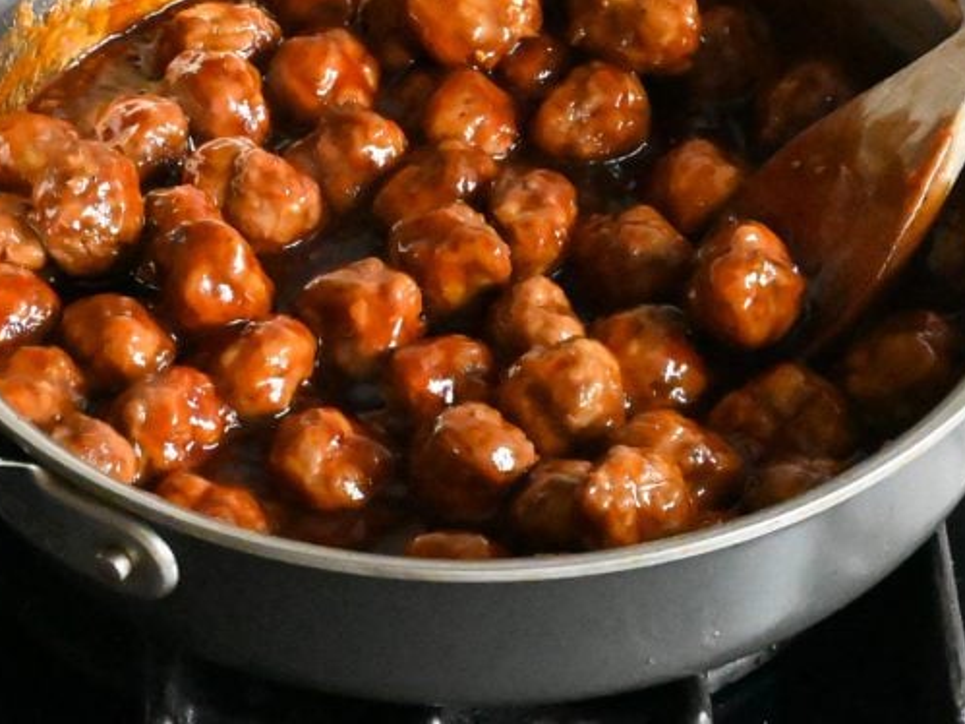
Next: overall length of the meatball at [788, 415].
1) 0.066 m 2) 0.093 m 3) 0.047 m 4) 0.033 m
4)
